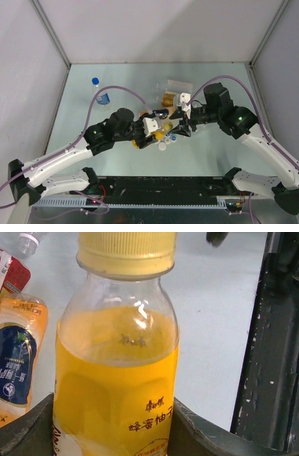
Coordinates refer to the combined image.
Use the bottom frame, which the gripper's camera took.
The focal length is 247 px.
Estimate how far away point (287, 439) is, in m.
0.30
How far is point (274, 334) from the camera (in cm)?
32.7
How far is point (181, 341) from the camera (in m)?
0.35
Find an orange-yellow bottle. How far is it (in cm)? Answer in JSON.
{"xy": [114, 364], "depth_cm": 8.9}
